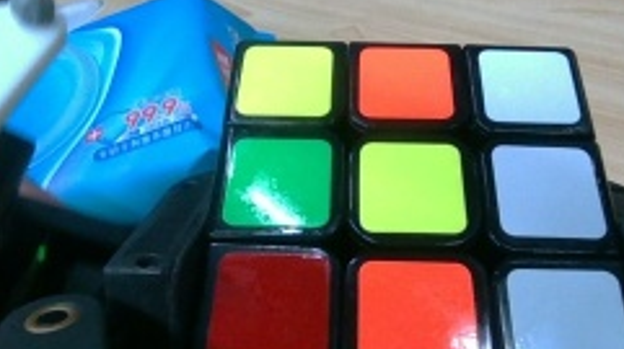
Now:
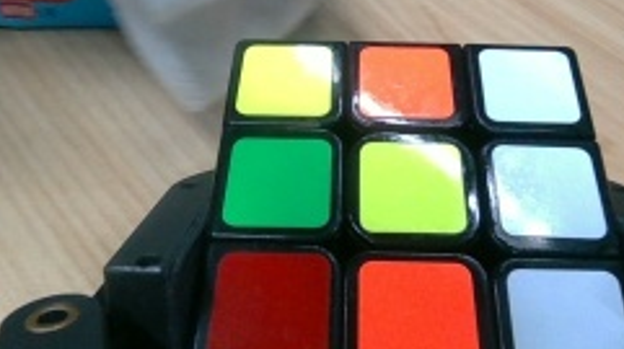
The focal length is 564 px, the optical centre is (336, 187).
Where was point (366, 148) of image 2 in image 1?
moved
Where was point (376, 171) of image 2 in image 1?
moved
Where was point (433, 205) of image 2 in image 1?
moved
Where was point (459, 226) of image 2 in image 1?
moved
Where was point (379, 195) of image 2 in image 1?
moved
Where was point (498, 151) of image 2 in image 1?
moved
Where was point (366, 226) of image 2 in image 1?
moved
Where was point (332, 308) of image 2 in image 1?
on the gripper
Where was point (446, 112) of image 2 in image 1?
moved
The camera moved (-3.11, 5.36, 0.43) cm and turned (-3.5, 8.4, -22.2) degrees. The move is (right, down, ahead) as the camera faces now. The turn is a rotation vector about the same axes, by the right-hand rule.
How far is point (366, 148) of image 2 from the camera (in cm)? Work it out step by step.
Match in image 1: it moved, so can't triangulate
Depth ≈ 7.3 cm
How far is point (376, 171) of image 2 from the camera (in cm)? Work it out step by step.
Match in image 1: it moved, so can't triangulate
Depth ≈ 7.1 cm
